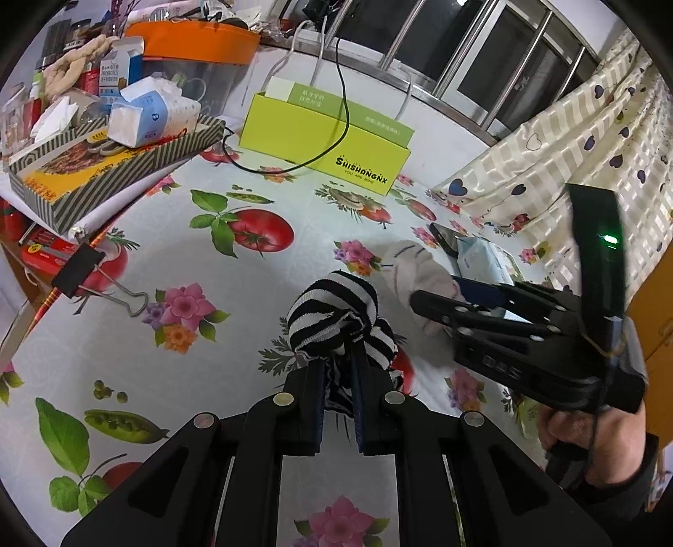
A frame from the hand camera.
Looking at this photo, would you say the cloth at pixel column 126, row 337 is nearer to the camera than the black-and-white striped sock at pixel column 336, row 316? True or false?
false
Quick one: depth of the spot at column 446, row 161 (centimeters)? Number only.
54.2
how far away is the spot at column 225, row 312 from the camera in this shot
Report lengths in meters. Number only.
0.171
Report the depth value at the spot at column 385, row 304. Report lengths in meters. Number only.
0.242
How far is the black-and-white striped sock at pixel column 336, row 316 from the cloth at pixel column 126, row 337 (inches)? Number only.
5.4
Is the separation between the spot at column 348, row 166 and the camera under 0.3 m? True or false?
false
